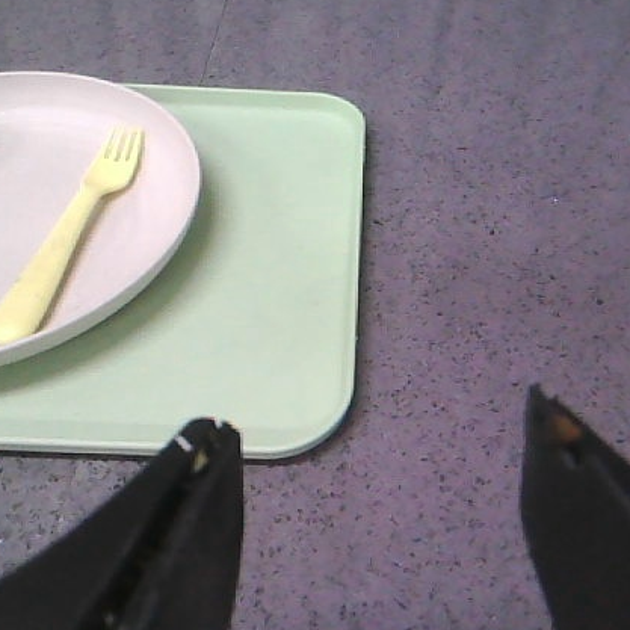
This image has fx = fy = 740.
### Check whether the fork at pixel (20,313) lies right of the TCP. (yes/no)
no

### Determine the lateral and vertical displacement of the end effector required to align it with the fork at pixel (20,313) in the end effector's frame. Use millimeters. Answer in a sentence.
Aligning the claw with the fork at pixel (20,313) in the gripper frame takes 166 millimeters to the left and 76 millimeters down.

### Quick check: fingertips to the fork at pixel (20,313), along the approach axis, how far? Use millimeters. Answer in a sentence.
The forward distance from the fingertips along the approach axis to the fork at pixel (20,313) is 223 millimeters.

